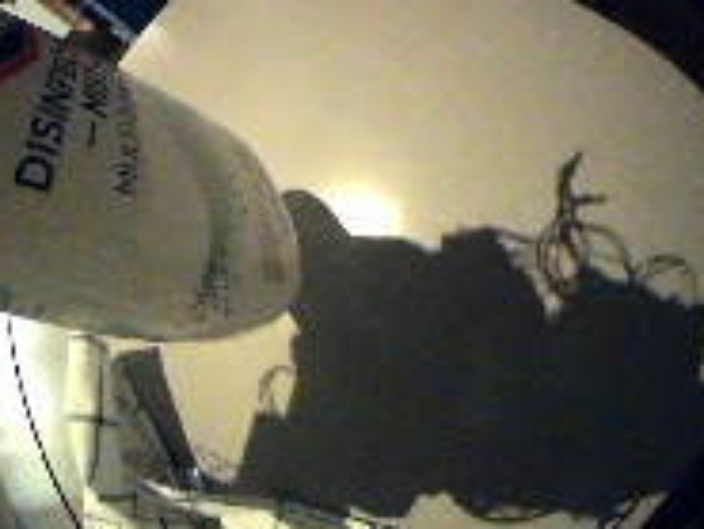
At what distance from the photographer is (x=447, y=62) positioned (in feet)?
0.511

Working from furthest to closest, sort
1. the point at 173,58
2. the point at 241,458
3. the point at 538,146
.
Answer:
the point at 173,58
the point at 241,458
the point at 538,146

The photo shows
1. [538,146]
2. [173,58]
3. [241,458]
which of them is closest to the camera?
[538,146]

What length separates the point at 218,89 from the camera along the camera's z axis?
0.208 meters

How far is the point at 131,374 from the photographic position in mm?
201

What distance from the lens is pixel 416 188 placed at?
0.511ft

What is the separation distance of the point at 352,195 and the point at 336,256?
0.120 feet

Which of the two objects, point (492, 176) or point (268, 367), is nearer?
point (492, 176)

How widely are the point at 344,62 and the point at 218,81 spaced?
126 mm

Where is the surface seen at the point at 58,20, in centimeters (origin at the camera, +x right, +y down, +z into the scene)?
(-448.0, -359.6, 180.3)

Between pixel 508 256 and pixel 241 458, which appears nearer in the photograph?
pixel 508 256

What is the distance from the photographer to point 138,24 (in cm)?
131.9

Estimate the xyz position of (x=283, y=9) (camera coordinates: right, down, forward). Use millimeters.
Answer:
(-56, -241, 200)

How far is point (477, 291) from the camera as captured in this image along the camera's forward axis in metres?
0.143

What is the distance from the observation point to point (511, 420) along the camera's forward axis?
0.431 feet

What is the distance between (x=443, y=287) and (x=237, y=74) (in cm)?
23.7

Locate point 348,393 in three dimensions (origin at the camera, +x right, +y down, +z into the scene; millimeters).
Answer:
(0, 70, 154)

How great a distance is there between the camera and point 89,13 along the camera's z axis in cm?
168.4

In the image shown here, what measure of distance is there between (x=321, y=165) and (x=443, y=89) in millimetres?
91

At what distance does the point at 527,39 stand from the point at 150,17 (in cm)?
269.9

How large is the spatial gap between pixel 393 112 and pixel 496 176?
73mm

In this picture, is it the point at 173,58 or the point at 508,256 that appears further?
the point at 173,58

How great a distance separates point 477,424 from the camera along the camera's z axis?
0.446 ft
